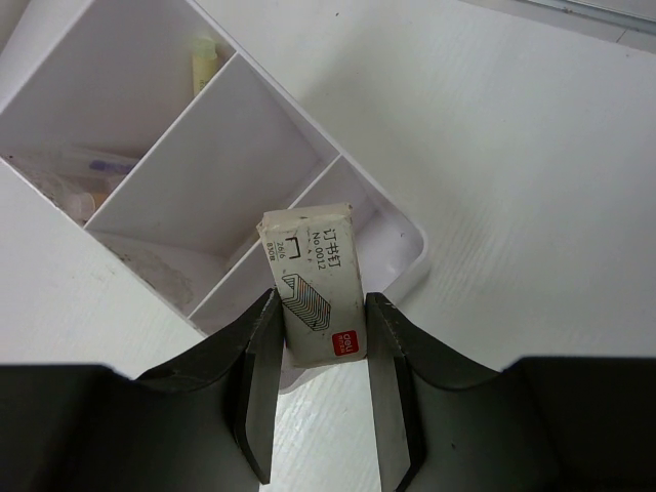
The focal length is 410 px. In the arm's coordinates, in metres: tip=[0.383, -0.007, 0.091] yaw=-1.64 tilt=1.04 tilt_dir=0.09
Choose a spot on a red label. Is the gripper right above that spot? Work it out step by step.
Red label: at (344, 342)
Spot straight below the gripper: (324, 300)
Gap right in the image: about 0.009 m
Gap up in the image: about -0.014 m
Image right, in the arm's axes = (cos(yaw), sin(yaw)) = (cos(-1.64), sin(-1.64)) = (-0.069, -0.998)
Image up, in the arm's axes = (-sin(yaw), cos(yaw)) = (0.998, -0.069)
Move = gap right * image right + gap up * image up = 0.009 * (-0.069, -0.998) + (-0.014) * (0.998, -0.069) = (-0.015, -0.008) m
New position = tip + move = (0.383, -0.007) + (-0.015, -0.008) = (0.368, -0.015) m
Length of the move = sqrt((-0.015)^2 + (-0.008)^2) = 0.017 m
Lined up (within 0.02 m)? 0.017 < 0.02, so yes
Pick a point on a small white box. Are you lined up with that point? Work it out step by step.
Small white box: at (309, 243)
Spot straight below the gripper: (324, 300)
Gap right in the image: about 0.003 m
Gap up in the image: about 0.017 m
Image right, in the arm's axes = (cos(yaw), sin(yaw)) = (cos(-1.64), sin(-1.64)) = (-0.069, -0.998)
Image up, in the arm's axes = (-sin(yaw), cos(yaw)) = (0.998, -0.069)
Move = gap right * image right + gap up * image up = 0.003 * (-0.069, -0.998) + 0.017 * (0.998, -0.069) = (0.017, -0.004) m
New position = tip + move = (0.383, -0.007) + (0.017, -0.004) = (0.400, -0.011) m
Length of the move = sqrt(0.017^2 + (-0.004)^2) = 0.017 m
Lined up (within 0.02 m)? 0.017 < 0.02, so yes
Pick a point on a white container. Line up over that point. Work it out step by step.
White container: at (242, 154)
Spot straight below the gripper: (324, 300)
Gap right in the image: about -0.047 m
Gap up in the image: about 0.071 m
Image right, in the arm's axes = (cos(yaw), sin(yaw)) = (cos(-1.64), sin(-1.64)) = (-0.069, -0.998)
Image up, in the arm's axes = (-sin(yaw), cos(yaw)) = (0.998, -0.069)
Move = gap right * image right + gap up * image up = -0.047 * (-0.069, -0.998) + 0.071 * (0.998, -0.069) = (0.074, 0.042) m
New position = tip + move = (0.383, -0.007) + (0.074, 0.042) = (0.457, 0.035) m
Length of the move = sqrt(0.074^2 + 0.042^2) = 0.085 m
Lined up before the move (within 0.02 m)? 0.085 >= 0.02, so no
